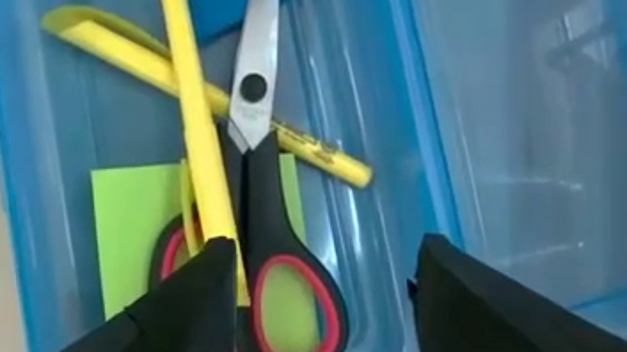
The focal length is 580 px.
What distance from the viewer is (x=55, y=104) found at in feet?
0.691

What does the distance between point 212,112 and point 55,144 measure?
5.9 centimetres

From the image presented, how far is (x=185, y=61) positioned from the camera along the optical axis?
200 millimetres

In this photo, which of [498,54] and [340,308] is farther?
[498,54]

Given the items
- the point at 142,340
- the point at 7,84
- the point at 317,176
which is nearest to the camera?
the point at 142,340

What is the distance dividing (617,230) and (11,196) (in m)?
0.243

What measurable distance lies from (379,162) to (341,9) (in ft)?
0.219

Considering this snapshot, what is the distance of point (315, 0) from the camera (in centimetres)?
24.3

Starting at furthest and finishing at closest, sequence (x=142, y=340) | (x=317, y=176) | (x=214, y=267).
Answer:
(x=317, y=176)
(x=214, y=267)
(x=142, y=340)

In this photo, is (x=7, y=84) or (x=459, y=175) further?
(x=459, y=175)

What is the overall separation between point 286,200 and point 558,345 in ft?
0.501

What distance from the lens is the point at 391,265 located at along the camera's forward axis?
234 millimetres

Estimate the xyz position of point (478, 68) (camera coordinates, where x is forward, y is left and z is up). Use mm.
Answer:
(256, -71, 47)

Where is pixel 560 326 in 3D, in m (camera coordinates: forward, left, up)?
(0.073, -0.030, -0.018)

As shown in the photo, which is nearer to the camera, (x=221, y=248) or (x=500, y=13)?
(x=221, y=248)

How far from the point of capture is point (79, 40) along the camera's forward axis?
0.681 feet

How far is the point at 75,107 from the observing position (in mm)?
214

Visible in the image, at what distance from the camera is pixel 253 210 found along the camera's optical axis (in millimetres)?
202

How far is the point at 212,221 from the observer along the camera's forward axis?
0.183 metres

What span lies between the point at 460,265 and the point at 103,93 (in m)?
0.169

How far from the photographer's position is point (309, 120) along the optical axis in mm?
236

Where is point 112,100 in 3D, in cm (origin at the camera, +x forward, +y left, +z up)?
(21.9, 7.8, 2.9)

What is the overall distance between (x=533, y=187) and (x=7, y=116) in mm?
208
